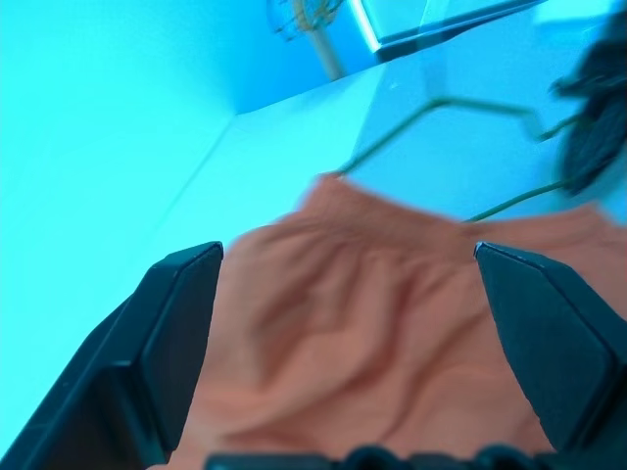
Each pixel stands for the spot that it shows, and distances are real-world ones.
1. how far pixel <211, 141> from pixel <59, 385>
0.82 meters.
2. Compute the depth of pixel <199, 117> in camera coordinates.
0.81 meters.
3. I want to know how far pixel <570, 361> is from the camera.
0.07 meters.
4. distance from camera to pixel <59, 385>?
0.06 meters.
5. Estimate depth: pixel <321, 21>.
0.65 meters.
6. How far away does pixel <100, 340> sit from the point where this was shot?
0.06 meters.
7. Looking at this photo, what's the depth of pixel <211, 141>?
0.83 meters.
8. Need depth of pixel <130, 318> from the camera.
0.07 meters.
